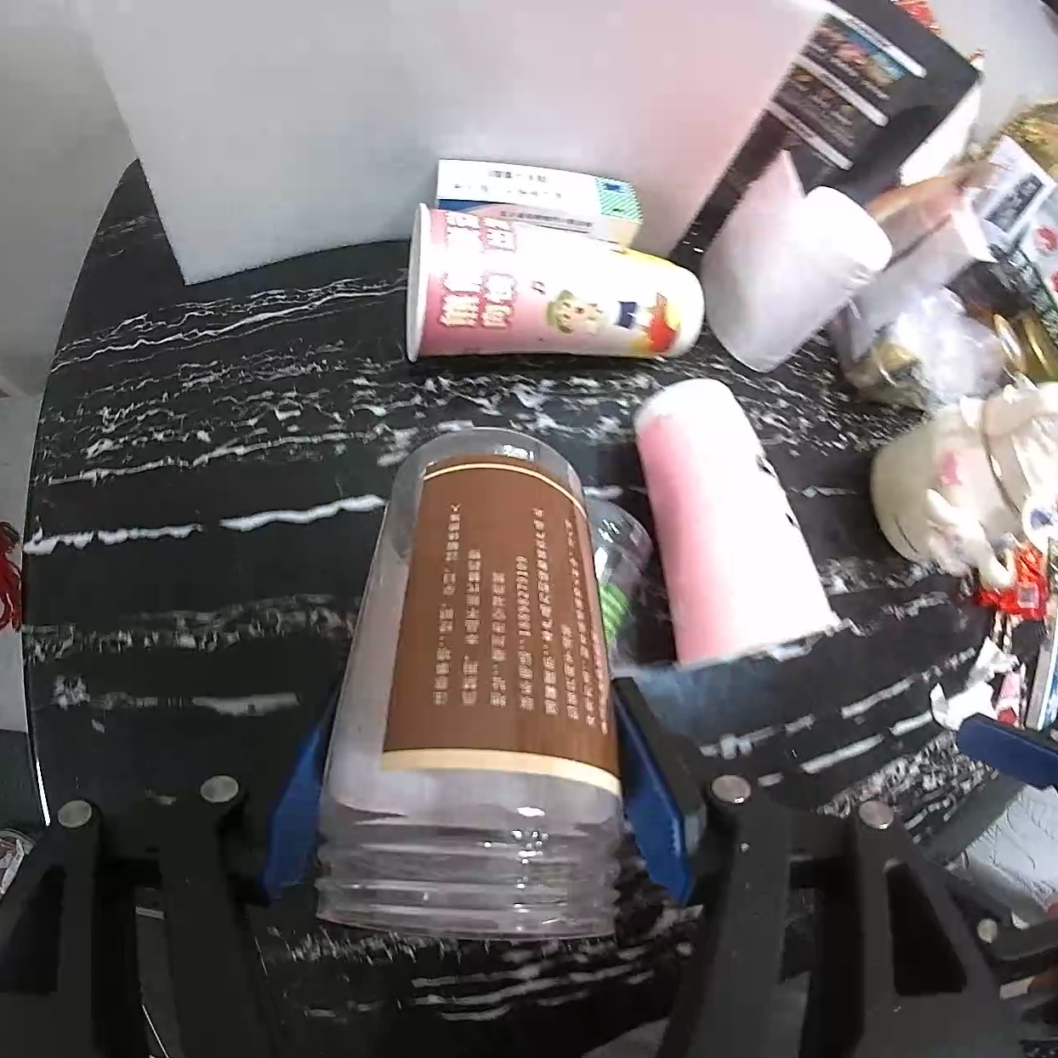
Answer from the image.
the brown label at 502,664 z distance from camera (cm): 8.9
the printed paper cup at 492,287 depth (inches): 9.2
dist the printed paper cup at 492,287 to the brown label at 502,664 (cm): 20.4
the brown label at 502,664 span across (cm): 4.1
